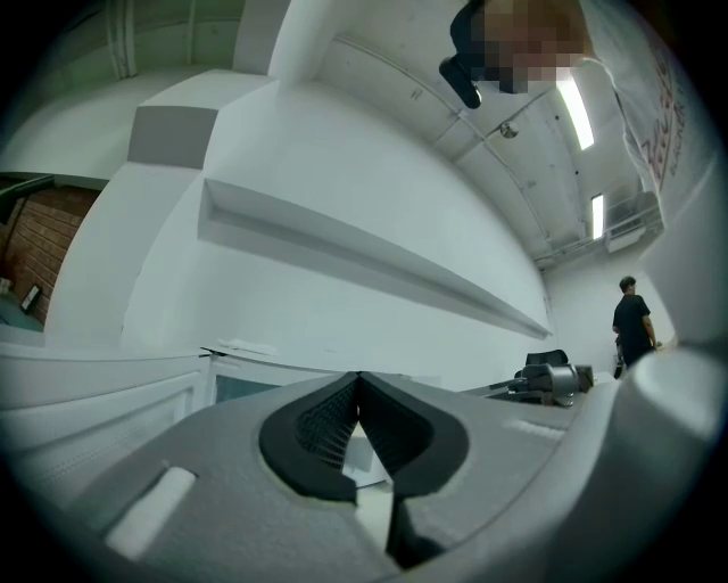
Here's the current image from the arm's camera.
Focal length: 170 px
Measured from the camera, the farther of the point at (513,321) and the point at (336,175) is the point at (513,321).
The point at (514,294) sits 134.8 centimetres from the camera.
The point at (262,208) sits 55.3 centimetres from the camera.
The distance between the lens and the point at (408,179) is 93.0 centimetres.
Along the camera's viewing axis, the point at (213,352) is 19.1 centimetres out.
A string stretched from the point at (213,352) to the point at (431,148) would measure 220.7 centimetres.
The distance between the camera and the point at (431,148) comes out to 142.2 centimetres.
